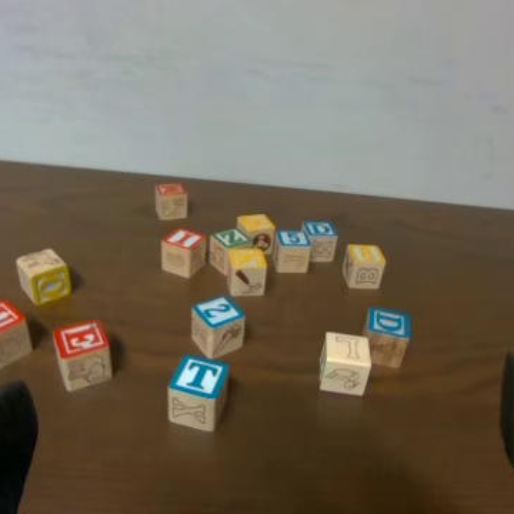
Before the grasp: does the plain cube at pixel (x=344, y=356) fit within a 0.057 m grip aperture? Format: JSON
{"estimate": true}
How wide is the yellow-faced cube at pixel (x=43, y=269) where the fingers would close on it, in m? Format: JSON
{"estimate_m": 0.038}
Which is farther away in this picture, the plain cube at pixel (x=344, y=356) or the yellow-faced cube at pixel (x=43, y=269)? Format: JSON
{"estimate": "yellow-faced cube"}
